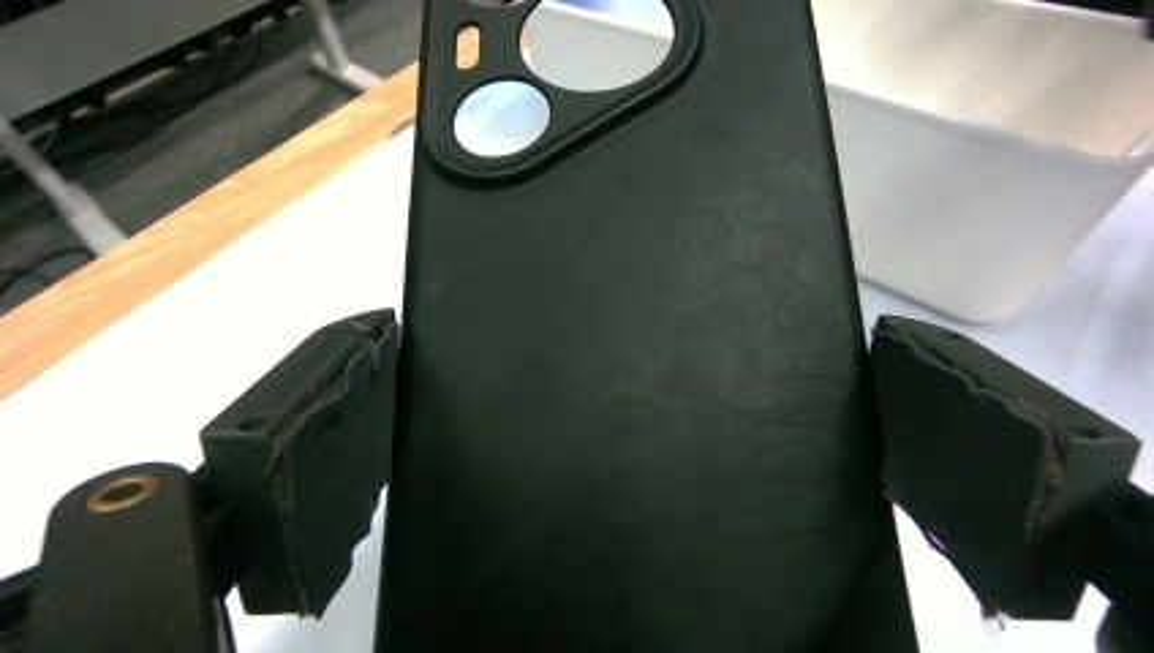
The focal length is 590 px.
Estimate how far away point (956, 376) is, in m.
0.07
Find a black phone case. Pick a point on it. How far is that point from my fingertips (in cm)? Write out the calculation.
Where the fingertips would meet: pixel (627, 366), depth ≈ 11.4 cm
Black phone case: pixel (638, 510), depth ≈ 8.5 cm
Forward = object depth − fingertip depth = 8.5 − 11.4 = -2.9 cm
Right of the fingertips ≈ -0.1 cm
Down from the fingertips ≈ 1.9 cm
Distance = √(forward² + right² + down²) = √((-2.9)² + (-0.1)² + 1.9²) = 3.5 cm
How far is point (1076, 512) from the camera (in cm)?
6.0
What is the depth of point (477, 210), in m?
0.10
